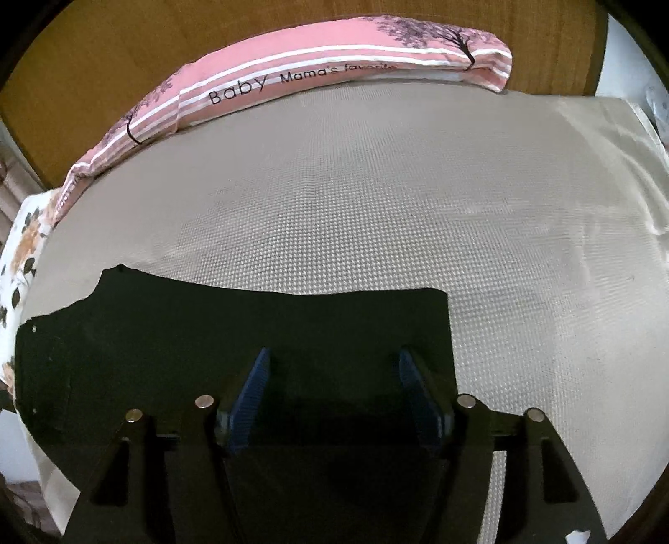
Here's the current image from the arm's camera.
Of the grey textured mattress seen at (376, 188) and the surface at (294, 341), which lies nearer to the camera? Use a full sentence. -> Comparing the grey textured mattress seen at (376, 188) and the surface at (294, 341), the smaller distance from the camera belongs to the surface at (294, 341).
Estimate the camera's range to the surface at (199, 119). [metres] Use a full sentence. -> The distance from the camera to the surface at (199, 119) is 0.318 metres.
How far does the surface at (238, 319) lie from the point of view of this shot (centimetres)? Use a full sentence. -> Along the camera's viewing axis, the surface at (238, 319) is 14.9 centimetres out.
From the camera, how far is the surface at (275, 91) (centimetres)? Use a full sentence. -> The surface at (275, 91) has a depth from the camera of 29.3 centimetres.
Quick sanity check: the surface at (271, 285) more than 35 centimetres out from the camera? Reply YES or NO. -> NO
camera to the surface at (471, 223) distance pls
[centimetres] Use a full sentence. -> From where the picture was taken, the surface at (471, 223) is about 16.5 centimetres away.
